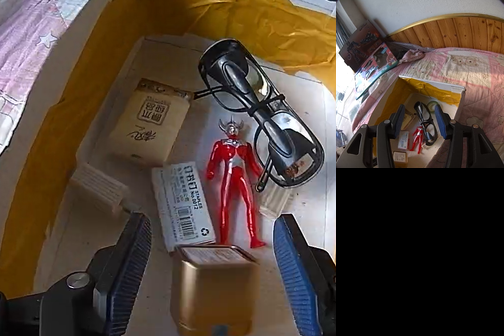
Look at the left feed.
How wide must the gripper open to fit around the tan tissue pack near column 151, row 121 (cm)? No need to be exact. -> 5
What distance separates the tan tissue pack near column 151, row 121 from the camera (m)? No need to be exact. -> 0.26
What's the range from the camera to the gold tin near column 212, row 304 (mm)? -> 149
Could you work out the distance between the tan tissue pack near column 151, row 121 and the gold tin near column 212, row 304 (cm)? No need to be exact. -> 16
